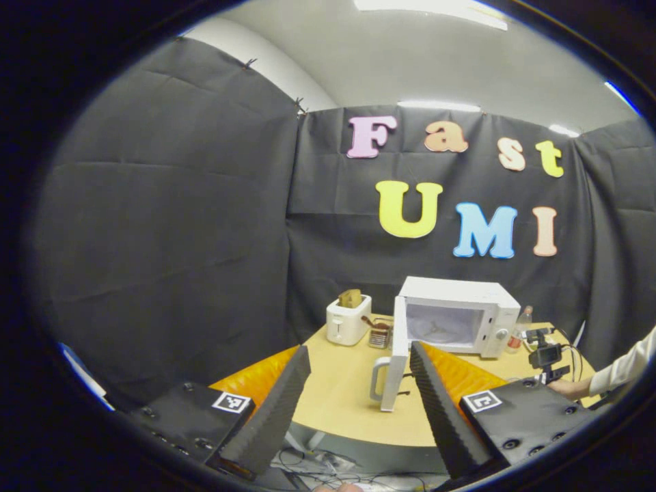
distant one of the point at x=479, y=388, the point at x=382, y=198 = point at x=382, y=198
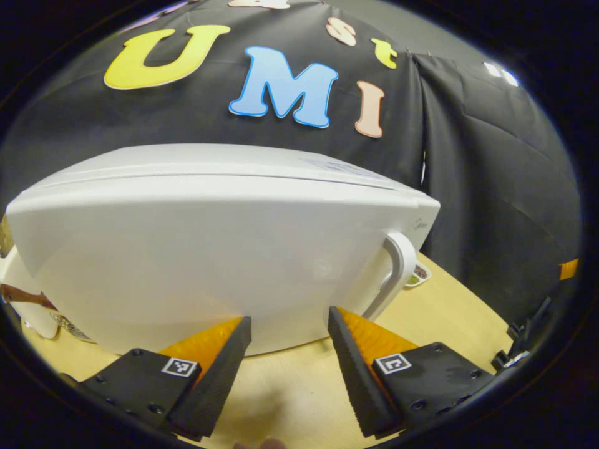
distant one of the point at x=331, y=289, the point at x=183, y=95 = point at x=183, y=95
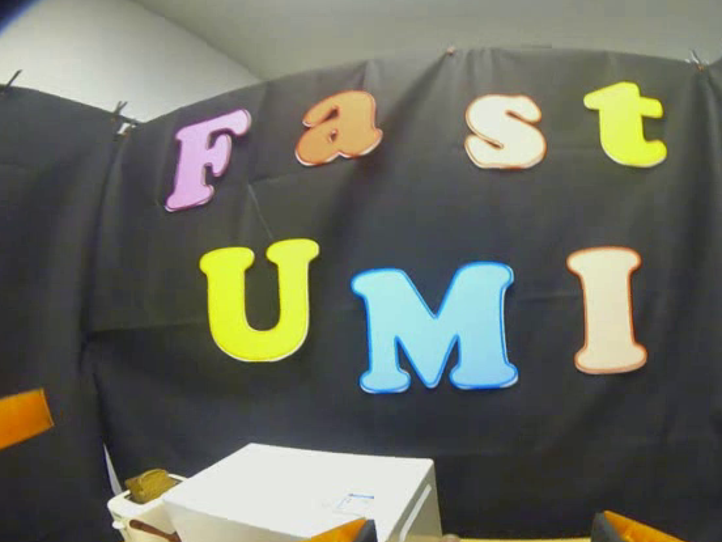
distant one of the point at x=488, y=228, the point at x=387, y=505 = point at x=488, y=228
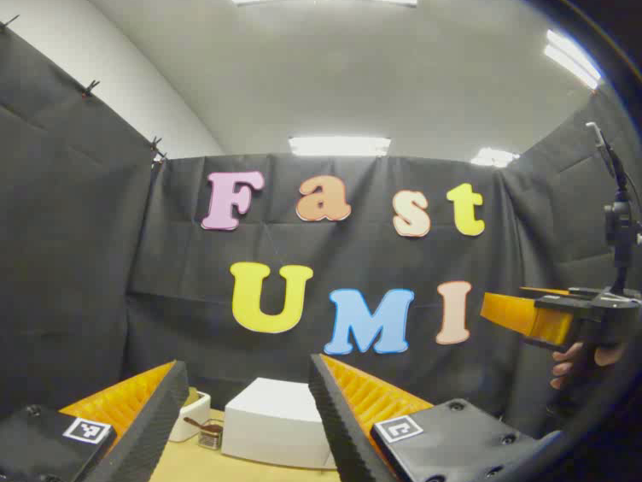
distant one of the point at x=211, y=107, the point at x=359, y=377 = point at x=211, y=107
